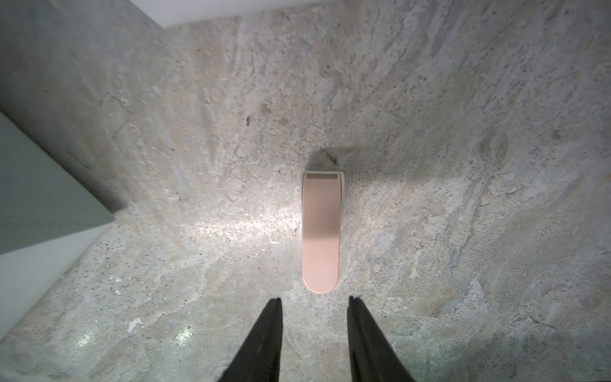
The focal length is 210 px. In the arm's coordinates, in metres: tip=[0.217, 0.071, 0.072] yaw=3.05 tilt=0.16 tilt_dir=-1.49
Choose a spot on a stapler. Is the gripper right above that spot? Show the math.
Stapler: pixel (320, 231)
Where the gripper would land: (313, 264)
Error right in the picture ≈ 0.003 m
Error up in the picture ≈ 0.017 m
Picture right, in the arm's axes = (cos(yaw), sin(yaw)) = (cos(3.05), sin(3.05)) = (-0.996, 0.091)
Picture up, in the arm's axes = (-sin(yaw), cos(yaw)) = (-0.091, -0.996)
Move = error right × picture right + error up × picture up = 0.003 × (-0.996, 0.091) + 0.017 × (-0.091, -0.996) = (-0.005, -0.017) m
Goal = tip + move = (0.217, 0.071) + (-0.005, -0.017) = (0.212, 0.054) m
Length of the move = √((-0.005)² + (-0.017)²) = 0.018 m
Lined up (within 0.02 m)? 0.018 < 0.02, so yes
